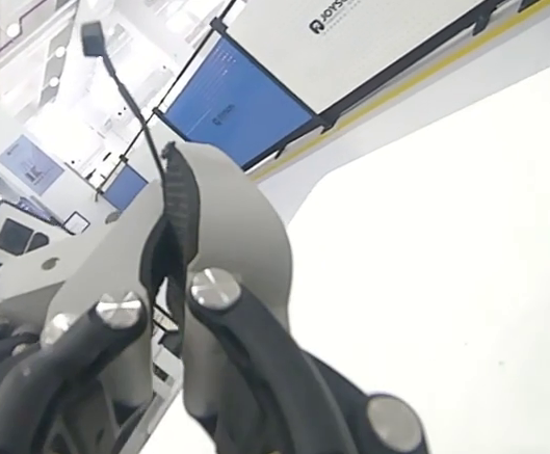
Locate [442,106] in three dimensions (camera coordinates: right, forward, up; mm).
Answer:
(685, 2141, 520)

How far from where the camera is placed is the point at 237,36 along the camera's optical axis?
3003mm

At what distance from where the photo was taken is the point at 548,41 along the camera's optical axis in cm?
188.0

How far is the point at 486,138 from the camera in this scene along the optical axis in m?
0.463

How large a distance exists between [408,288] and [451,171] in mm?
130

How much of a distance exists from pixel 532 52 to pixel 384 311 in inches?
73.18

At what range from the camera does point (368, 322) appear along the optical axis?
1.341 feet

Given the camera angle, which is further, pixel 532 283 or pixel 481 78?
pixel 481 78

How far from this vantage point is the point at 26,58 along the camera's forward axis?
684.1 cm

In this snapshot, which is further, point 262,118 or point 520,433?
point 262,118

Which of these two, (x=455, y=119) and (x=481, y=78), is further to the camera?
(x=481, y=78)

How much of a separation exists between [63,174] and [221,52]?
2.954 metres

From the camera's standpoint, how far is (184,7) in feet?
23.851

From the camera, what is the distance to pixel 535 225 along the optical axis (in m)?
0.349

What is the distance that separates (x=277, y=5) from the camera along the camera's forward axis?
2727 mm

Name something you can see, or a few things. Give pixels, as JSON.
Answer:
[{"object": "thin black plastic zip tie", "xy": [132, 108]}]

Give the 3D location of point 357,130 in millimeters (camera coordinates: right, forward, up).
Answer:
(433, 2701, 542)

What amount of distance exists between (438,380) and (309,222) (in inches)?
13.60
